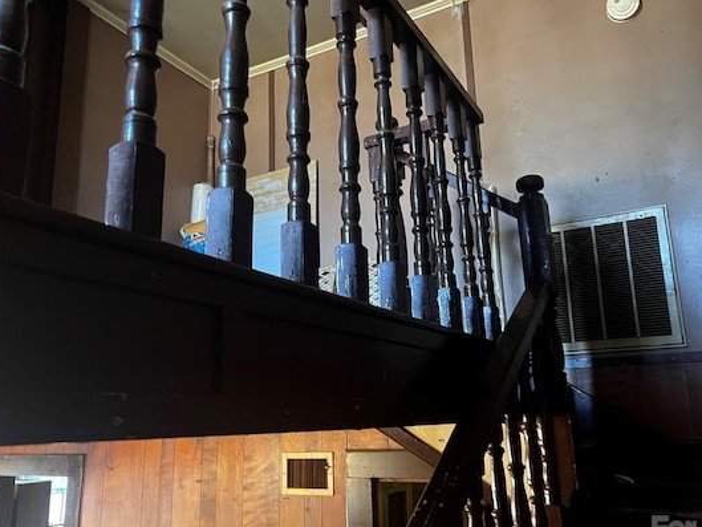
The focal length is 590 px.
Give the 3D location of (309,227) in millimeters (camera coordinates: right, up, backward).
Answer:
(-70, 61, -1012)

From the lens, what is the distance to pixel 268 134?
3.95 metres

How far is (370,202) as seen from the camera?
339 cm

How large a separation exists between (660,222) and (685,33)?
2.94 feet

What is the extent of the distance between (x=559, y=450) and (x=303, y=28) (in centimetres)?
130

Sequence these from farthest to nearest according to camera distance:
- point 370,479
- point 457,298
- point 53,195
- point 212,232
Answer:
point 53,195, point 370,479, point 457,298, point 212,232

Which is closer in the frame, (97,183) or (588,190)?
(588,190)

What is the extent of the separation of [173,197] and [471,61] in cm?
206

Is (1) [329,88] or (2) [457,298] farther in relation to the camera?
(1) [329,88]

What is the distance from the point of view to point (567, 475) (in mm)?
1627

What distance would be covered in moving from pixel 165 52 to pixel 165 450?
250 centimetres

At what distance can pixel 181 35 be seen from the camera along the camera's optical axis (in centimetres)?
378

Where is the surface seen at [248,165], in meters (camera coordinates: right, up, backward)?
(-0.68, 0.66, -3.97)

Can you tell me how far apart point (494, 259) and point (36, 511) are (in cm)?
326

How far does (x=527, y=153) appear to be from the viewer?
118 inches

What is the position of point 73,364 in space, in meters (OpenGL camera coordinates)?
(-0.29, -0.10, -0.62)

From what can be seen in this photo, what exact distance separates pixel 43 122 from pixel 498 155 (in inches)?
94.5

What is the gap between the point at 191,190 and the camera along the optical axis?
4.05m

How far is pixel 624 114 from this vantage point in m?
2.78

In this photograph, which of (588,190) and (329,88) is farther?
(329,88)

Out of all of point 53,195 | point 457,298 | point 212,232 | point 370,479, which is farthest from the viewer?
point 53,195

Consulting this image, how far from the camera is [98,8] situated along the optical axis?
3.52 metres

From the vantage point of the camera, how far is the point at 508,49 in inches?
125
